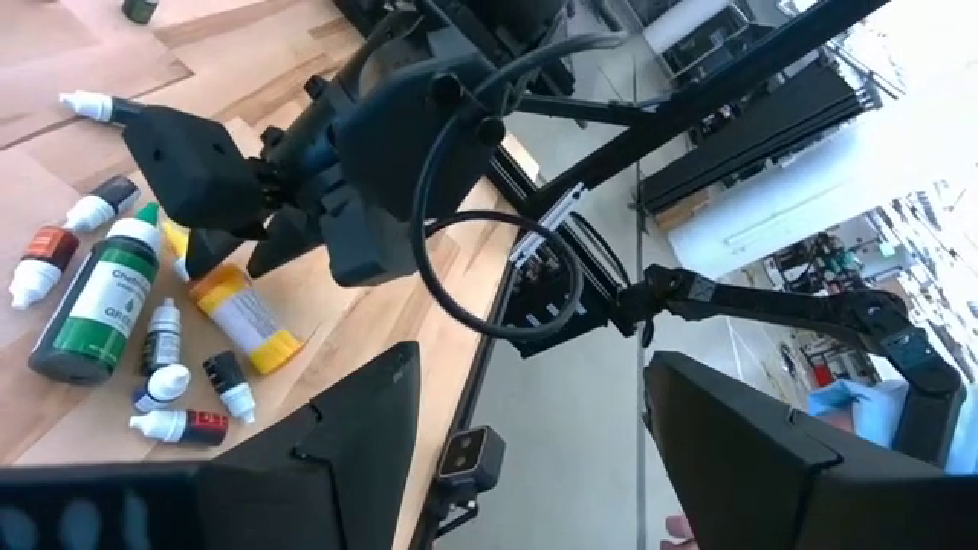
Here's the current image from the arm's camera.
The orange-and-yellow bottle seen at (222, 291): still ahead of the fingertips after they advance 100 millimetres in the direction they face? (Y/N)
Y

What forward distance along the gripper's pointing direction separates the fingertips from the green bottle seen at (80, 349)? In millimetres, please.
121 millimetres

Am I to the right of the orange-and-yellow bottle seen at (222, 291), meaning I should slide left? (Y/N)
Y

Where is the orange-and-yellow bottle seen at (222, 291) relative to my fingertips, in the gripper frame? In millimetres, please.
left by 182 millimetres, down by 57 millimetres, forward by 194 millimetres

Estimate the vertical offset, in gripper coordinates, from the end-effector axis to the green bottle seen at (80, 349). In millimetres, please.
down by 60 millimetres

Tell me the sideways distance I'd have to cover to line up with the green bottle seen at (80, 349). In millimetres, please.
left by 217 millimetres

